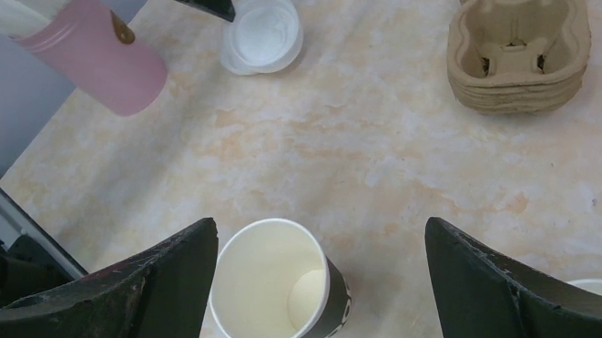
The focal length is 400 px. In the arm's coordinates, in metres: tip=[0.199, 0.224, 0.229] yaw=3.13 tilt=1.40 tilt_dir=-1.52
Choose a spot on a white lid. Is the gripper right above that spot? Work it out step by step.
White lid: pixel (262, 35)
Where the gripper would land: (411, 319)
Offset right in the image ≈ -0.134 m
Offset up in the image ≈ 0.315 m
Image right, in the arm's axes = (cos(yaw), sin(yaw)) = (cos(3.13), sin(3.13)) = (-1.000, 0.012)
Image up, in the arm's axes = (-sin(yaw), cos(yaw)) = (-0.012, -1.000)
Move = offset right · image right + offset up · image up = -0.134 · (-1.000, 0.012) + 0.315 · (-0.012, -1.000) = (0.130, -0.317) m
Target = tip + move = (0.199, 0.224) + (0.130, -0.317) = (0.329, -0.093) m
Distance to move = √(0.130² + (-0.317)²) = 0.343 m
Lined up (within 0.02 m)? 0.343 ≥ 0.02, so no
